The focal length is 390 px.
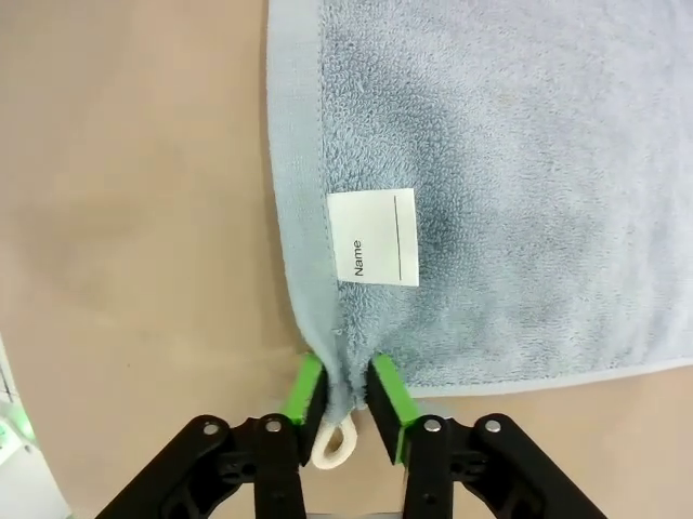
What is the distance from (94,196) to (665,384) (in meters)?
0.303

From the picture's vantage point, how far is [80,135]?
0.407ft

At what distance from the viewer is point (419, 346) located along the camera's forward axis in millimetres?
150

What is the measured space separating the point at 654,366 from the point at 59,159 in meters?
0.303

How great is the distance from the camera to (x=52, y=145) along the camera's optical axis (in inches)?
4.89

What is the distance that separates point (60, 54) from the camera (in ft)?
0.373

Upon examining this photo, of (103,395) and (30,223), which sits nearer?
(30,223)

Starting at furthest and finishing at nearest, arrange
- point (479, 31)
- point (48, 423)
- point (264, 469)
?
point (48, 423), point (479, 31), point (264, 469)

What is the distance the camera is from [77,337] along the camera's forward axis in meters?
0.147

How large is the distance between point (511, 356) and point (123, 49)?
20.0 centimetres

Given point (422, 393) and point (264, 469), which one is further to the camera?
point (422, 393)

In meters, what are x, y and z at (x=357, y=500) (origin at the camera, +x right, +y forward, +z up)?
(0.005, 0.175, -0.118)

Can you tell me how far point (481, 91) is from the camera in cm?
12.6

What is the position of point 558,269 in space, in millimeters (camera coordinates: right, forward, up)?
(85, 143, -1)

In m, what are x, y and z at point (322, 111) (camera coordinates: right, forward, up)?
(-0.009, 0.127, 0.053)

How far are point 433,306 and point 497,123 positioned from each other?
2.85 inches

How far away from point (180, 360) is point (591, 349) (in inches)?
7.20

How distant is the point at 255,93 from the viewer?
0.124 m

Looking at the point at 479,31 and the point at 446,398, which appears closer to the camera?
the point at 479,31

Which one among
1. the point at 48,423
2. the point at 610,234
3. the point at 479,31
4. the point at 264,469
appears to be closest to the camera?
the point at 264,469

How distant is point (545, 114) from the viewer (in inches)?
5.01

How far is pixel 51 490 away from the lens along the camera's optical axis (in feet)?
0.579

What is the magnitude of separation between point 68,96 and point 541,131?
0.187 metres
